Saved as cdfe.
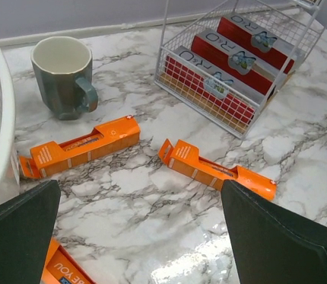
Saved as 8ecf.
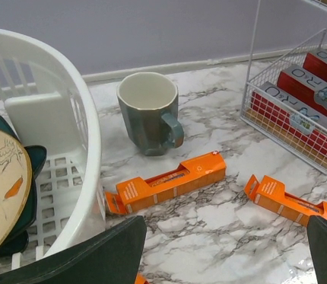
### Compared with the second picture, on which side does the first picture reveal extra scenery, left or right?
right

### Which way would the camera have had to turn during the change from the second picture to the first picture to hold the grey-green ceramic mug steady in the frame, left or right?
left

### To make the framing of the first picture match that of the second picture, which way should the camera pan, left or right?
left

